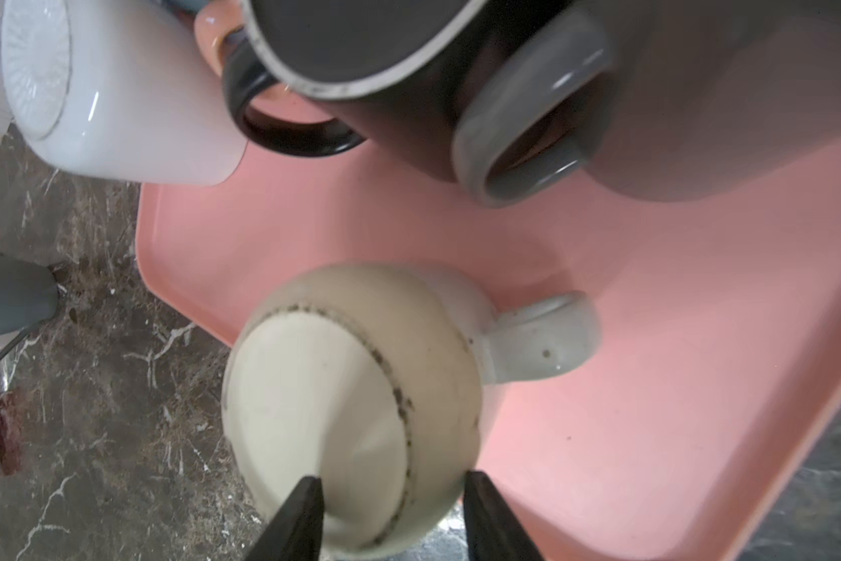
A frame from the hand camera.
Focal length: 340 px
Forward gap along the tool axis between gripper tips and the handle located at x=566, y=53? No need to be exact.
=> 15 mm
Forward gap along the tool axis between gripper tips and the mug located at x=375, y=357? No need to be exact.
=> 6 mm
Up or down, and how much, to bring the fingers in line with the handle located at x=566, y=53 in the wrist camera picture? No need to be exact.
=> up 98 mm
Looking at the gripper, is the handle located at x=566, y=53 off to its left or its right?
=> right
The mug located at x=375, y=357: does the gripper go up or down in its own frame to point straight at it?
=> up
